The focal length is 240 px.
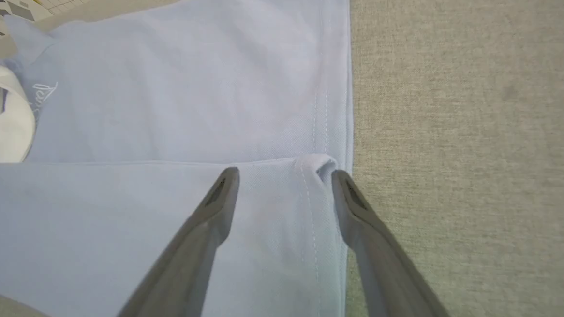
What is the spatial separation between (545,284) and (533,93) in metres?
0.09

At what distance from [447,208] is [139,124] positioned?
8.25 inches

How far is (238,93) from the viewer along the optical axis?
0.551 feet

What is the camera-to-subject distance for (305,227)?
122mm

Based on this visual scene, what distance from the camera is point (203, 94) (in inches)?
6.96

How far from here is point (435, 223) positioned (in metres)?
0.11

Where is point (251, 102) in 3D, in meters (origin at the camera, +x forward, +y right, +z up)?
(0.162, -0.020, 0.038)

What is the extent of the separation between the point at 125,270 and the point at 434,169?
190mm

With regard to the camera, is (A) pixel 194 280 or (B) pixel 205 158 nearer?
(A) pixel 194 280

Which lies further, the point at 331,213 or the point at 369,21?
the point at 369,21

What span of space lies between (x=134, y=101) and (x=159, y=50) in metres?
0.05

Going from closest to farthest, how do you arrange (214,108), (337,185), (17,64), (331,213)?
(337,185) → (331,213) → (214,108) → (17,64)

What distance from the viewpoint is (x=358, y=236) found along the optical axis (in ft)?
0.26

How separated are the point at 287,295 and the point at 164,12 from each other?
0.891ft

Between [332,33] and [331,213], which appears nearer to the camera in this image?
[331,213]

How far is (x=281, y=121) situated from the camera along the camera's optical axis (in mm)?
150

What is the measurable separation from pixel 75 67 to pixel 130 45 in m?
0.08

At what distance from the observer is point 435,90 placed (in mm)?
133

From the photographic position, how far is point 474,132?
122 millimetres

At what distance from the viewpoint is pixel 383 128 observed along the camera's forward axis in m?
0.13

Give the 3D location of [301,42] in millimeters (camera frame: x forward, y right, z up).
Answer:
(167, 14, 82)

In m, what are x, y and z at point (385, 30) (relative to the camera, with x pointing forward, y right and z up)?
(0.155, 0.068, 0.084)

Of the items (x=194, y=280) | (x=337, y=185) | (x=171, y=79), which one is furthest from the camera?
(x=171, y=79)
